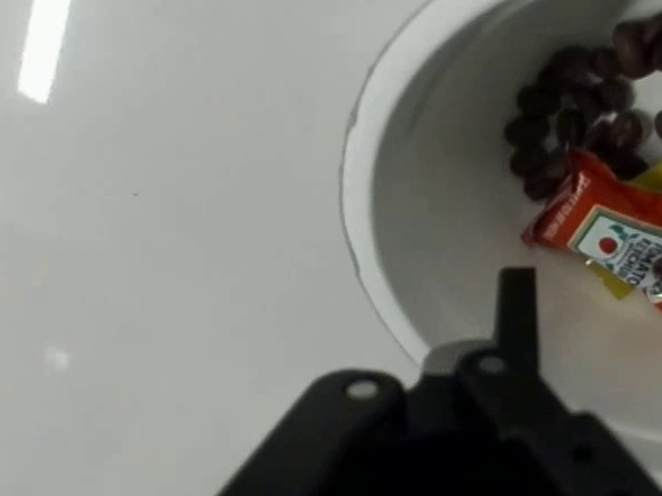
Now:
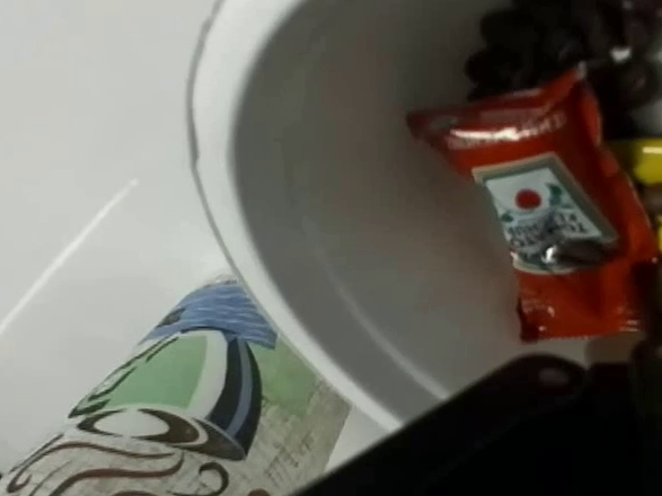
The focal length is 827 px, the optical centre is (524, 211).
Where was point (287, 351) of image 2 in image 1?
hidden
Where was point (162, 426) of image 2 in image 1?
out of view
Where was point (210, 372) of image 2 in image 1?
hidden
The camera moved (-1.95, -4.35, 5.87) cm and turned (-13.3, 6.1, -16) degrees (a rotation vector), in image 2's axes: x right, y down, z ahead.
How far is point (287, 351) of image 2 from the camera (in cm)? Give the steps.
Same point in image 1: hidden, so can't triangulate
Depth ≈ 24.6 cm
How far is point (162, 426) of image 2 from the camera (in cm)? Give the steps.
Same point in image 1: out of view, so can't triangulate
Depth ≈ 21.7 cm
